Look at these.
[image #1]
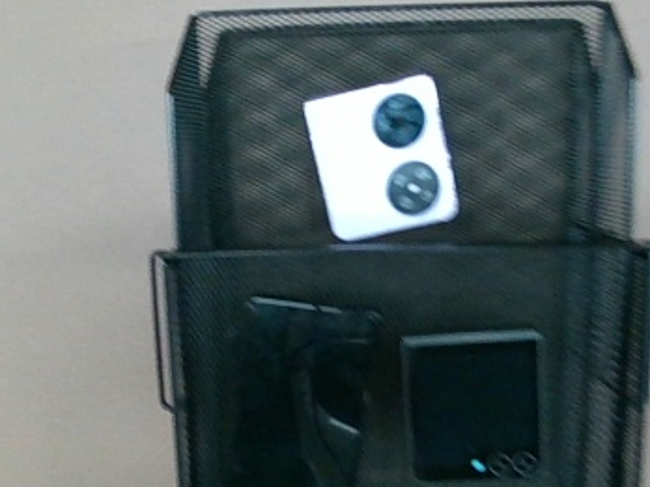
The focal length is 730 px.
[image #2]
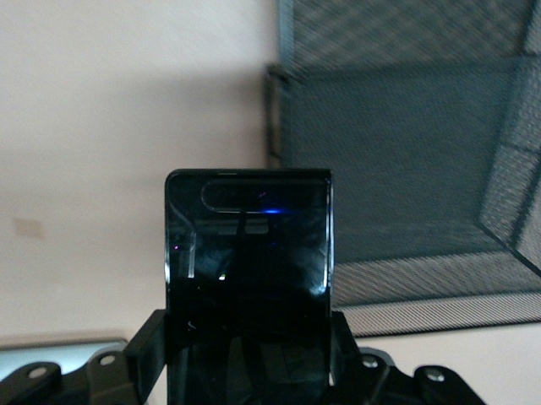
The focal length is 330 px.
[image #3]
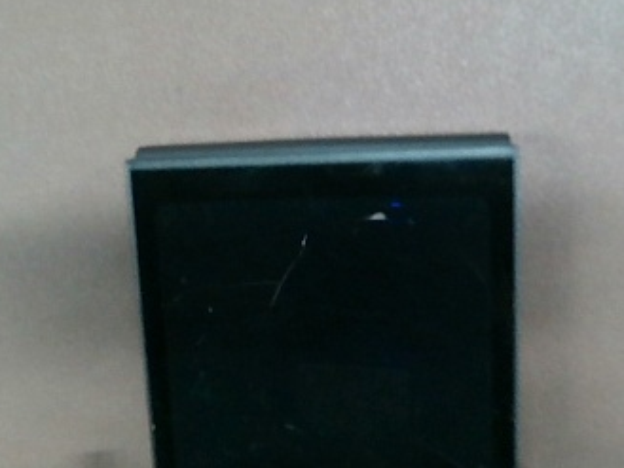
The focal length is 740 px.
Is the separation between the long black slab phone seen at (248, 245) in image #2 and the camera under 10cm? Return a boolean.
false
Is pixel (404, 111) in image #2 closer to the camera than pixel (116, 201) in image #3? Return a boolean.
false
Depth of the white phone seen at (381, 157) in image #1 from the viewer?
42.4cm
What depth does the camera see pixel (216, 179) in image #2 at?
13.4cm
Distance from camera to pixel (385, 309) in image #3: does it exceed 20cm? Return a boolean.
false
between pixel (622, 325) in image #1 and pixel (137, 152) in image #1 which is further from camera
pixel (137, 152) in image #1
